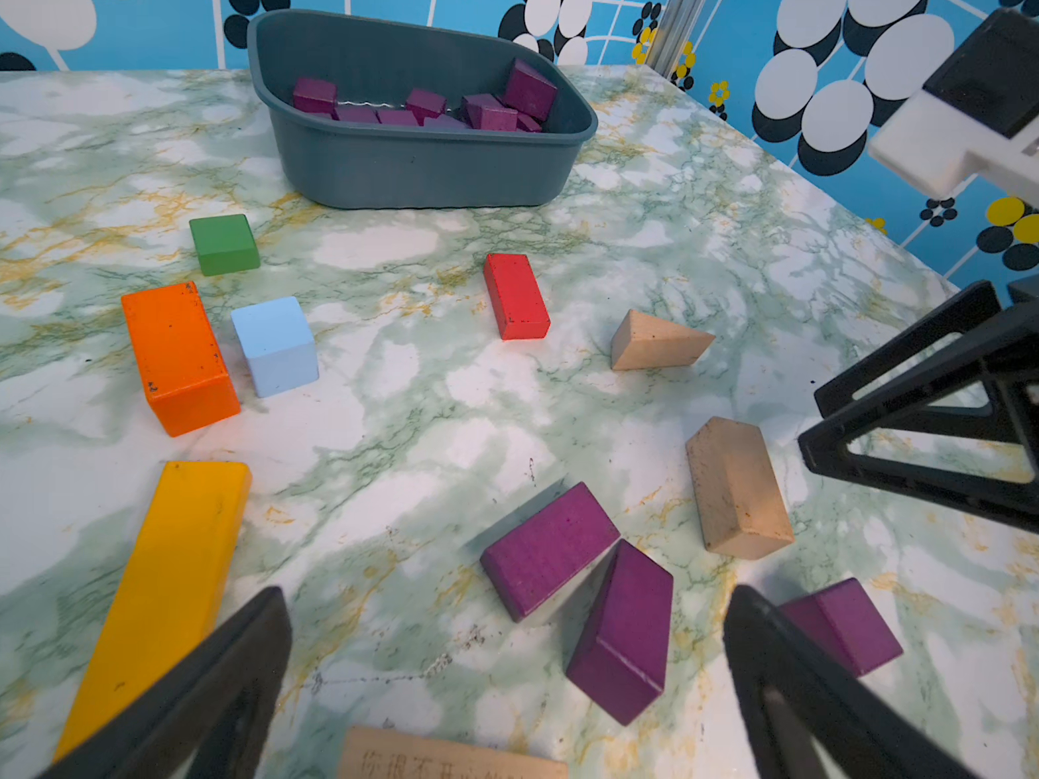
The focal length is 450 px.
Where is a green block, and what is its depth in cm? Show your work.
Location: (227, 250)
Opposite edges: (220, 216), (230, 271)
Apparent span = sqrt((230 - 220)**2 + (271 - 216)**2) = 56 px
Physical span ~ 3.3 cm
Depth = focal length * physical span / apparent span = 450 * 3.3 / 56 = 26.5 cm
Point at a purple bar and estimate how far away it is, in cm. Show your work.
Location: (616, 669)
Opposite edges: (603, 708), (661, 567)
Apparent span = sqrt((661 - 603)**2 + (708 - 567)**2) = 152 px
Physical span ~ 6.2 cm
Depth = focal length * physical span / apparent span = 450 * 6.2 / 152 = 18.4 cm
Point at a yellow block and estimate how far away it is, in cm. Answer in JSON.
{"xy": [160, 620], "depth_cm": 14.9}
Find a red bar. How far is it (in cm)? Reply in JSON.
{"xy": [523, 319], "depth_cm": 27.6}
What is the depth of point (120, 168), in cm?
28.9
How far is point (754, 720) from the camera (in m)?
0.084
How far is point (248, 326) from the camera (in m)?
0.206
